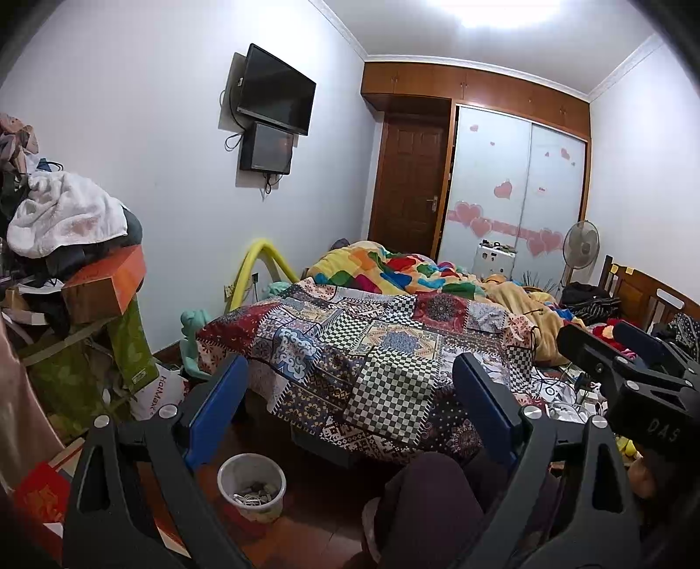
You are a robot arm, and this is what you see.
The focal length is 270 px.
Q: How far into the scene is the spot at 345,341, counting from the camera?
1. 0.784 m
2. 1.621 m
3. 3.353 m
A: 1
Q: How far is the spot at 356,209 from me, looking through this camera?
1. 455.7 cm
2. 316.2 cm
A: 2
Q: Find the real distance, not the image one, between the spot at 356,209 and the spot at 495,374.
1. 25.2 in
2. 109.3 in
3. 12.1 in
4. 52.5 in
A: 2
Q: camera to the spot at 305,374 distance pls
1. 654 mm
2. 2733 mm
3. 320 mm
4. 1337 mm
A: 1
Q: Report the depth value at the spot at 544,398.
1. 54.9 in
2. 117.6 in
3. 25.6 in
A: 3
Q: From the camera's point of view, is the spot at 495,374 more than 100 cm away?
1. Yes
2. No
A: 2
